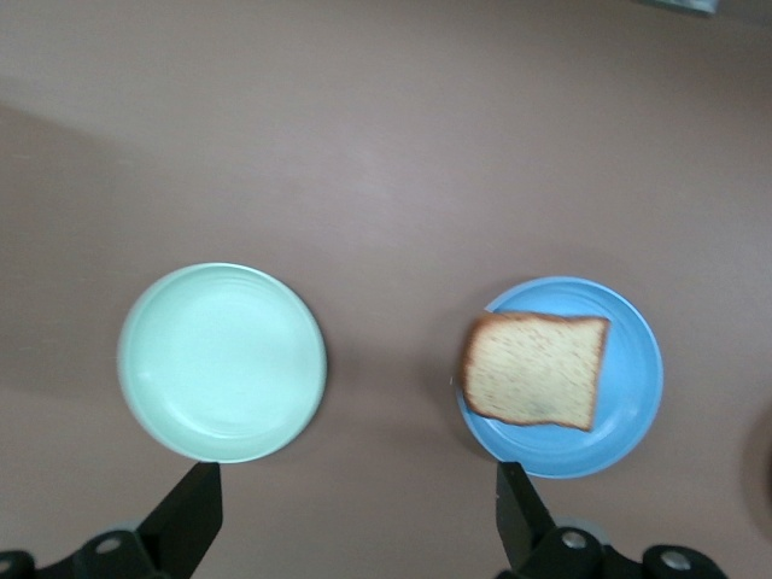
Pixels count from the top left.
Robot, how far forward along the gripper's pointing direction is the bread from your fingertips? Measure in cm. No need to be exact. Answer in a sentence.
Along the gripper's pointing direction, the bread lies ahead of the fingertips by 28 cm.
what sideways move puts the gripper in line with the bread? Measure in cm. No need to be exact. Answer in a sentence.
I need to move sideways to line up with the bread, and the move is 15 cm to the right.
